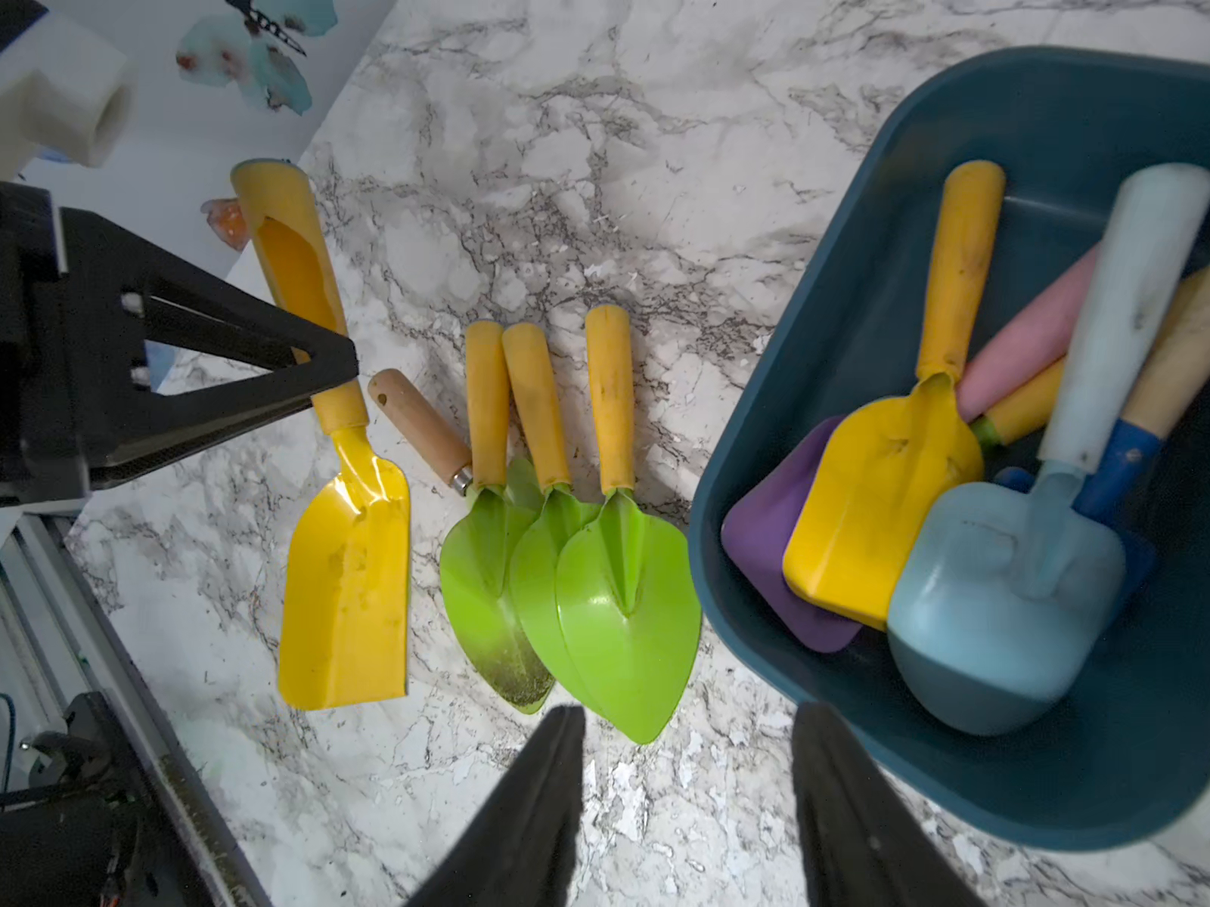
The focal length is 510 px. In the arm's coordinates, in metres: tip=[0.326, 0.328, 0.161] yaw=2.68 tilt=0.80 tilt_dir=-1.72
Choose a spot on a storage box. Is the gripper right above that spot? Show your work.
Storage box: pixel (1084, 784)
Spot straight below the gripper: (752, 684)
Gap right in the image ≈ 0.098 m
Gap up in the image ≈ -0.025 m
Image right, in the arm's axes = (cos(yaw), sin(yaw)) = (cos(2.68), sin(2.68)) = (-0.895, 0.445)
Image up, in the arm's axes = (-sin(yaw), cos(yaw)) = (-0.445, -0.895)
Move = gap right × image right + gap up × image up = 0.098 × (-0.895, 0.445) + (-0.025) × (-0.445, -0.895) = (-0.077, 0.066) m
New position = tip + move = (0.326, 0.328) + (-0.077, 0.066) = (0.249, 0.394) m
Length of the move = √((-0.077)² + 0.066²) = 0.101 m
Lined up (within 0.02 m)? 0.101 ≥ 0.02, so no
